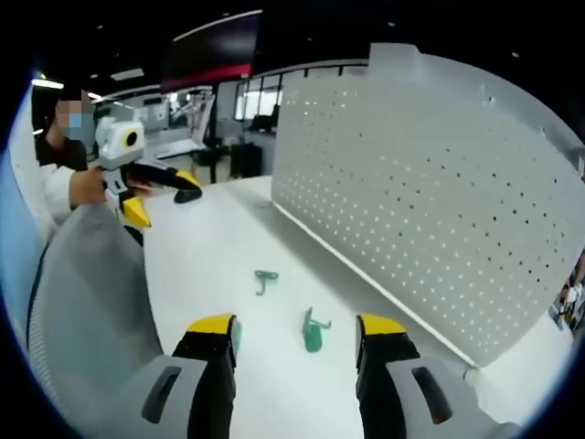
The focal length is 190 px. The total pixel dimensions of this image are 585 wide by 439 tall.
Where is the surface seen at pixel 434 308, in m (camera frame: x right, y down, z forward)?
(0.241, 0.142, 0.251)

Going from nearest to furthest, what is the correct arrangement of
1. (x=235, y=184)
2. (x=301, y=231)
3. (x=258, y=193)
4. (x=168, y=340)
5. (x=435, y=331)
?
(x=168, y=340)
(x=435, y=331)
(x=301, y=231)
(x=258, y=193)
(x=235, y=184)

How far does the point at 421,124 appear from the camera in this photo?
0.688 feet

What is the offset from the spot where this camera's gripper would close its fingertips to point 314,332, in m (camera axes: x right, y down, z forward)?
(0.016, 0.097, 0.122)

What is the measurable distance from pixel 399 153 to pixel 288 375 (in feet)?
1.167

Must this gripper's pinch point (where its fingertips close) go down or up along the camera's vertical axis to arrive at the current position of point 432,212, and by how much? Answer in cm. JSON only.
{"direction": "up", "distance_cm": 7.7}

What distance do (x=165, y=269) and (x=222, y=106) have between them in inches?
210.23

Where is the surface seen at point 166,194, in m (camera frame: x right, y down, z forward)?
(-0.456, -0.115, 0.569)

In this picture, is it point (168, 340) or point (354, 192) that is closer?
point (168, 340)

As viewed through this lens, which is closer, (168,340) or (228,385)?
(228,385)

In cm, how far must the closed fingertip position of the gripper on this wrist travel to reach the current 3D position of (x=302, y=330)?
16.6

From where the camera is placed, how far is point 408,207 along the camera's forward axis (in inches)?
10.56

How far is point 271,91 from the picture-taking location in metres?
4.364

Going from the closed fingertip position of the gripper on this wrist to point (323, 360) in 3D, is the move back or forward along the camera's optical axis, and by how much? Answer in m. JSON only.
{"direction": "forward", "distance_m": 0.092}

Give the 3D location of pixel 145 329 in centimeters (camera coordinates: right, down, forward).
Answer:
(-23.4, 16.0, 20.1)

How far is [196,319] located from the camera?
0.795 feet

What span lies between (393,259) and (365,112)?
0.264 m

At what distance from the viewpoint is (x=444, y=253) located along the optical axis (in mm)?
229

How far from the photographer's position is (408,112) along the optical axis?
0.220 meters

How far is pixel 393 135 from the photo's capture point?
0.831 ft

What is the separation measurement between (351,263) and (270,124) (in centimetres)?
279.2

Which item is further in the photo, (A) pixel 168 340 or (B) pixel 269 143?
(B) pixel 269 143

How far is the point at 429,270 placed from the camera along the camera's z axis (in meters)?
0.256

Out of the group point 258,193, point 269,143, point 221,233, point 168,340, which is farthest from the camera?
point 269,143

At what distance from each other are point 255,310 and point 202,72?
3.021 ft

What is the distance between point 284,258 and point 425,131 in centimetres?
34.8

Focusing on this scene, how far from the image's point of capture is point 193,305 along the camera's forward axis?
26.1 centimetres
